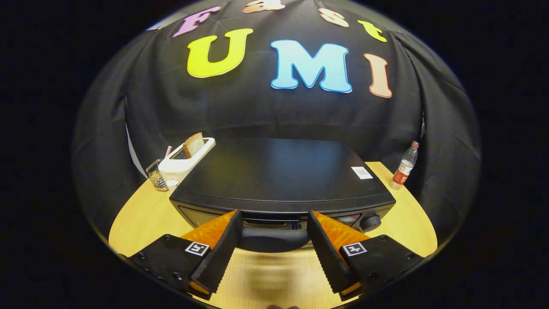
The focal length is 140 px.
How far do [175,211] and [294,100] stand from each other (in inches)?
24.63

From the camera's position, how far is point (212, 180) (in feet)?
0.573

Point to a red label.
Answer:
(405, 167)

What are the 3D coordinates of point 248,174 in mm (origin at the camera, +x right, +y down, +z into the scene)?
(-43, 29, 196)

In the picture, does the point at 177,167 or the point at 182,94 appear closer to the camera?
the point at 177,167

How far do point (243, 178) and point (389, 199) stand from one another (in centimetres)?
21.5

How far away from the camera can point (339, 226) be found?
0.312 ft

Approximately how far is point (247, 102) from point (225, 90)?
0.112m

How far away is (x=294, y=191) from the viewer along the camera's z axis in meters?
0.164

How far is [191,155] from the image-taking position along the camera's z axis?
293mm

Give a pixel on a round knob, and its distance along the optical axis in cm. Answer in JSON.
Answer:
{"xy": [371, 222], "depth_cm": 14.1}

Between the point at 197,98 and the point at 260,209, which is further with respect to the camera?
the point at 197,98

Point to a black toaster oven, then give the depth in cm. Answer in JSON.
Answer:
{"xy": [279, 176], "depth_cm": 19.3}

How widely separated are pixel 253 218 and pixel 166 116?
0.691m

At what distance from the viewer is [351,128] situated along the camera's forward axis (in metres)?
0.581

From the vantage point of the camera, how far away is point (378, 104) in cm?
51.7

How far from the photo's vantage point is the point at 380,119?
0.556 meters

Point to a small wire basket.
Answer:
(156, 176)

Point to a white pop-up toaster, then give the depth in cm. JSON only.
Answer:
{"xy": [186, 161], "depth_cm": 25.9}

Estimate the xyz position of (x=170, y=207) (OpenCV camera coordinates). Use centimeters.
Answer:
(-34.6, 18.5, 30.6)

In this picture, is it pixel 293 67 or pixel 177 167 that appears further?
pixel 293 67

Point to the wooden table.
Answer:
[141, 219]

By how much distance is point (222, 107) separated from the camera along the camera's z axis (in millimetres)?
499
